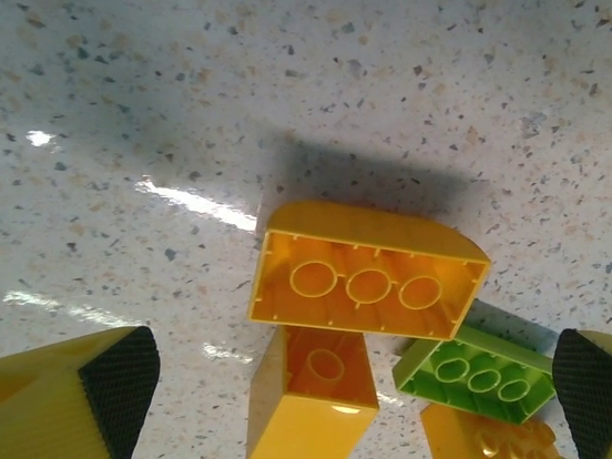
Input: Suppose a robot labels objects in order along a horizontal pass, and the green lego seen at 488,376 gets an earlier label than the yellow lego seen at 369,282. Did it start at the left or right?
[A] right [B] left
Output: A
Input: Picture this frame reflected across its vertical center line. On which side of the green lego seen at 488,376, right or left, does the yellow lego seen at 369,282 land?
[A] right [B] left
Output: A
Input: If the items were numbered upward starting from the bottom of the picture, which of the yellow lego seen at 369,282 or the green lego seen at 488,376 gets the larger number?
[A] the green lego [B] the yellow lego
Output: B
